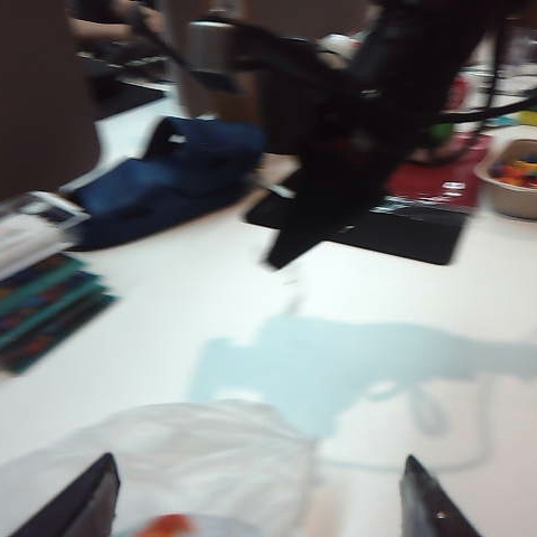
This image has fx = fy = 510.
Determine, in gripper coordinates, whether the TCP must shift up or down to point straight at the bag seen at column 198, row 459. down
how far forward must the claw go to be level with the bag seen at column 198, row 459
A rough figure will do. about 21 centimeters
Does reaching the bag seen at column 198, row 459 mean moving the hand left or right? left
